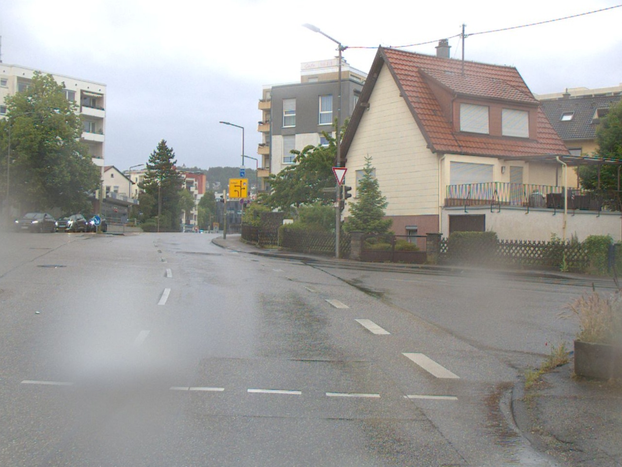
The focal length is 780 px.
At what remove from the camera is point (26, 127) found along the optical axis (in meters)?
68.2

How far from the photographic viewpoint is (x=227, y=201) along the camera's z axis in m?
62.2

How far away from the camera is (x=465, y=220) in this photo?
105 ft

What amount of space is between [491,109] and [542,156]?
3.75 m

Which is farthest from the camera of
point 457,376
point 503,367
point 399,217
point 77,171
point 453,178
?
point 77,171

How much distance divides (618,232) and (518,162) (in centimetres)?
507

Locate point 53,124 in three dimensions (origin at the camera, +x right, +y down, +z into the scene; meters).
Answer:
(-23.58, -9.55, 71.17)

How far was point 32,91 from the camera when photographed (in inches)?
2896

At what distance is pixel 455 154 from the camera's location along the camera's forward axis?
109ft

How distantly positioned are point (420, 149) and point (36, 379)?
28028 millimetres

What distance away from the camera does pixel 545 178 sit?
3608 cm

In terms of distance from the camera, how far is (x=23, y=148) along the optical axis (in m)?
67.9

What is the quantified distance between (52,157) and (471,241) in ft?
167

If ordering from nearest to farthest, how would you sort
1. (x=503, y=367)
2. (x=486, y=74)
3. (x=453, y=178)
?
1. (x=503, y=367)
2. (x=453, y=178)
3. (x=486, y=74)

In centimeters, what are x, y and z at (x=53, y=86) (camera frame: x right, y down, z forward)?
(-2409, -1310, 7260)

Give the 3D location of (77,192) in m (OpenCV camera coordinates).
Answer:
(-22.71, -3.77, 75.58)

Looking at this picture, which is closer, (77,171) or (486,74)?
(486,74)

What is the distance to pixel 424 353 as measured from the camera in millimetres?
9481

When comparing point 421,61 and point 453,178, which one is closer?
point 453,178

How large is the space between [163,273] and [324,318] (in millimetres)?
9454

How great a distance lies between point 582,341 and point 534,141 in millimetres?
29851

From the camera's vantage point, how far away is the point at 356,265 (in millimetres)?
27289

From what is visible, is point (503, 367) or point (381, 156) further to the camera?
point (381, 156)
